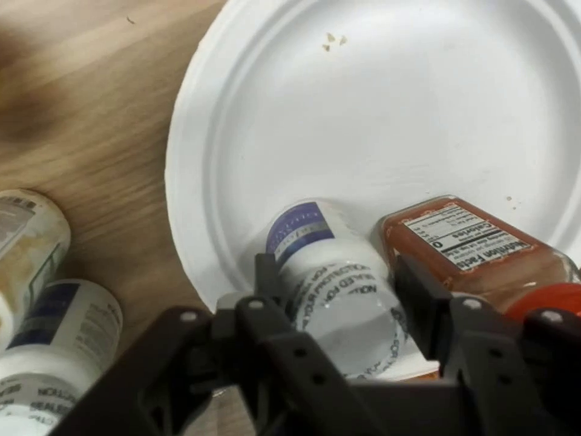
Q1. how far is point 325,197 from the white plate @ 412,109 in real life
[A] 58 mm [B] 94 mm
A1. [A] 58 mm

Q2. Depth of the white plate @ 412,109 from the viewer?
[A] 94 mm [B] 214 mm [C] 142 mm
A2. [B] 214 mm

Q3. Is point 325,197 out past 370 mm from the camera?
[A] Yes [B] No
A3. [B] No

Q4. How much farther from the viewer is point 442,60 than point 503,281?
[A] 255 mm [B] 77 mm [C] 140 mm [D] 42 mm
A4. [D] 42 mm

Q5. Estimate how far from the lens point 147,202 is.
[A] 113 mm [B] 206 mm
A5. [B] 206 mm

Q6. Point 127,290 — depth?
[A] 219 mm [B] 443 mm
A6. [A] 219 mm

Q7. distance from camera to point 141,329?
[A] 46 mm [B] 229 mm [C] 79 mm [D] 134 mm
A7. [B] 229 mm

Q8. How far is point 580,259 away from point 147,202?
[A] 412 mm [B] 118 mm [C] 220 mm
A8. [C] 220 mm

